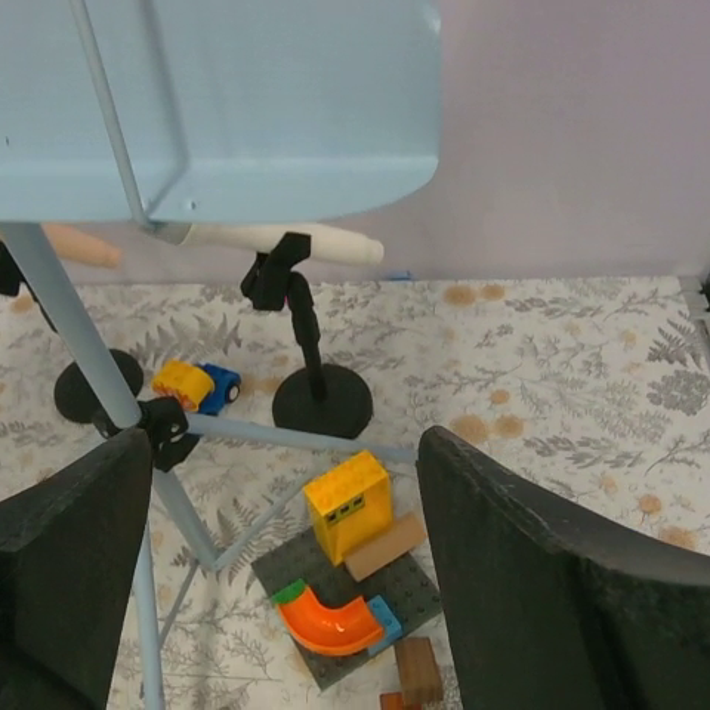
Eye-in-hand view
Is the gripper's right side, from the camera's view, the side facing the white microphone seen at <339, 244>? yes
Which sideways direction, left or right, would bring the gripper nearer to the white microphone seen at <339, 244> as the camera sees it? right
